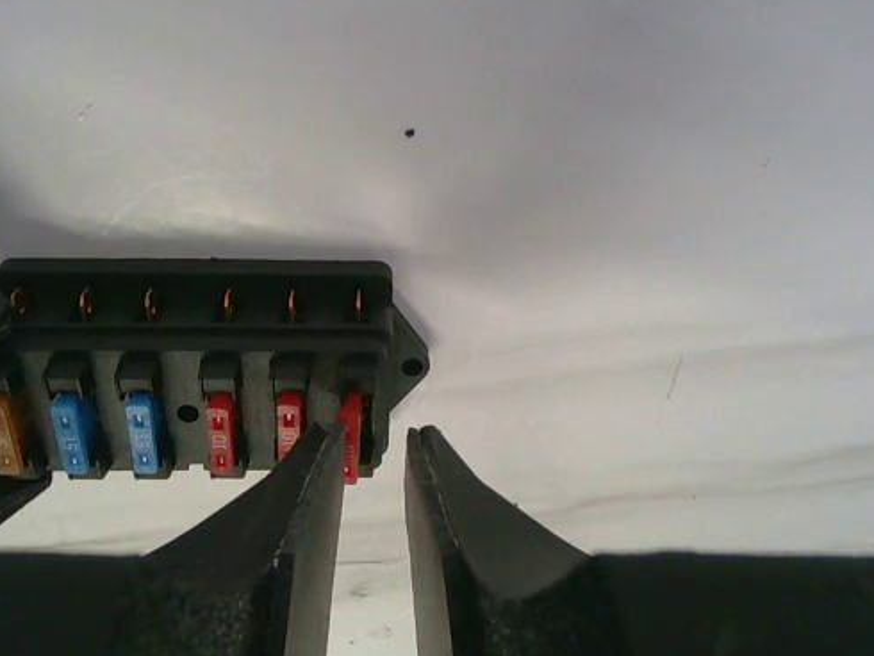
Q1. how far r the fingers from the small red fuse at column 352, row 412
Answer in cm. Tell me briefly.
A1. My estimate: 1 cm.

